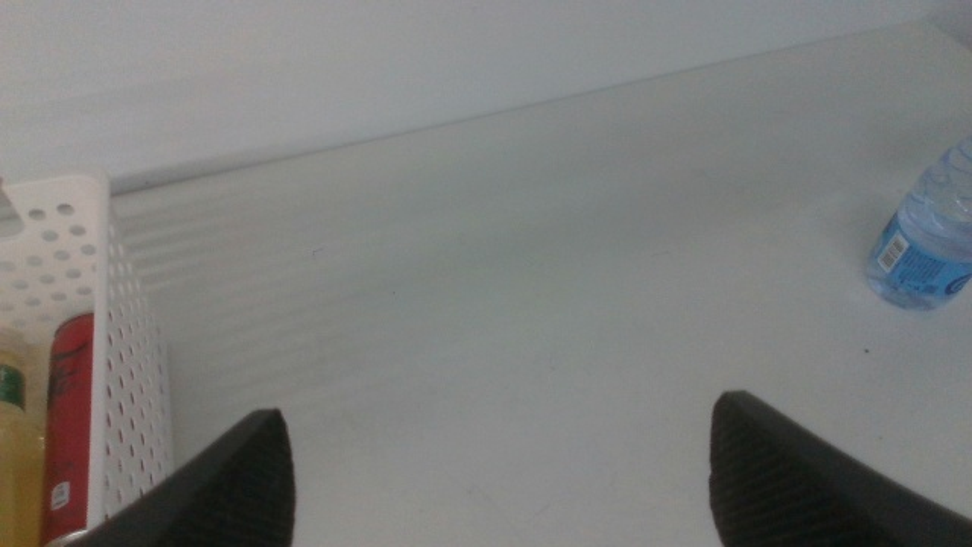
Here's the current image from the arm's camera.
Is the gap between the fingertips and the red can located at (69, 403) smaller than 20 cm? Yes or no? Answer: no
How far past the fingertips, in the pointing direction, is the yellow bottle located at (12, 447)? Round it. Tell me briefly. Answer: Looks like 20 cm.
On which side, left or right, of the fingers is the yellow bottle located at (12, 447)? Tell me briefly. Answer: Hmm, left.
